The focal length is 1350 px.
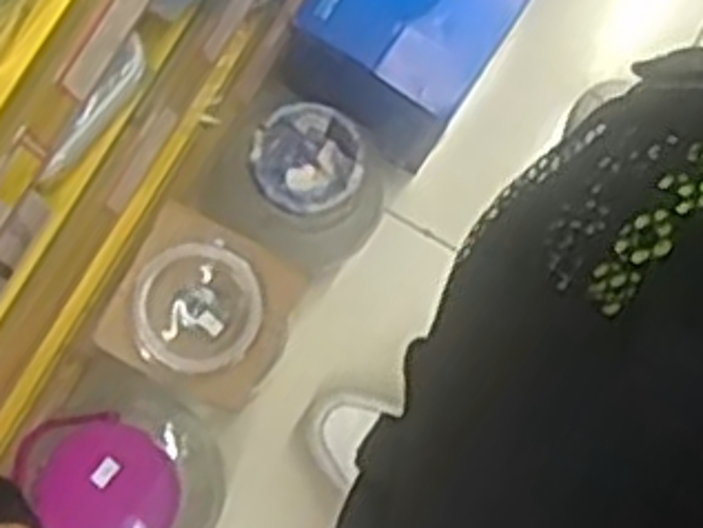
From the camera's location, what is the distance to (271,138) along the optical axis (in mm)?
1202

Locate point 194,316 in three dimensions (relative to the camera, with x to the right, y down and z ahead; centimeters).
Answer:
(-13.6, 4.4, 115.8)

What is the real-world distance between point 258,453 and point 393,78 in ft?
1.312

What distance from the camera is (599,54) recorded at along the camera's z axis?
1.530 meters

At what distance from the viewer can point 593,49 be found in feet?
5.030

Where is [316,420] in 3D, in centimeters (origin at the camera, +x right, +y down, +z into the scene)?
(-3.6, 15.6, 136.7)

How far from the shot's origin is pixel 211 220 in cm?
118.7

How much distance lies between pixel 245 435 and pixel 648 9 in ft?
2.185

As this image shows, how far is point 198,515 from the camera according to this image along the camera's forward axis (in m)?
1.304

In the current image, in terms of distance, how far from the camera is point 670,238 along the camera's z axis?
1.072ft

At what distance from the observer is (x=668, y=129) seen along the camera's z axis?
14.13 inches

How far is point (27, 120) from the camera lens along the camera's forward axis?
69.9 cm

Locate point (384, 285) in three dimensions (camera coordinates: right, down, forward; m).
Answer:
(0.034, 0.021, 1.408)

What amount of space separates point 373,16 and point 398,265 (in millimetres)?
305

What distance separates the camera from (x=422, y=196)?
143.5 centimetres

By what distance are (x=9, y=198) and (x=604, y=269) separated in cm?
45.0
